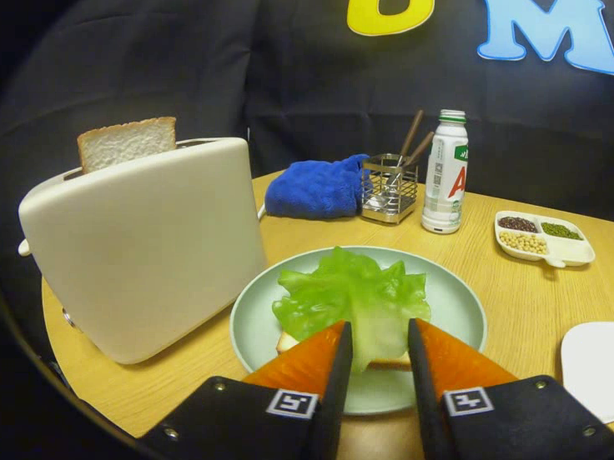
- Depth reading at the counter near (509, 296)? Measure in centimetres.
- around 22.1 cm
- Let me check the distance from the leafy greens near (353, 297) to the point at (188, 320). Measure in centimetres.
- around 15.4 cm
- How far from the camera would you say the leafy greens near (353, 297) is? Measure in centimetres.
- around 16.8 cm
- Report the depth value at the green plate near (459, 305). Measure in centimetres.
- around 20.5 cm
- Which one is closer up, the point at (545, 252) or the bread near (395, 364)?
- the bread near (395, 364)
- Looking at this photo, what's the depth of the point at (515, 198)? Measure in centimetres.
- around 49.5 cm
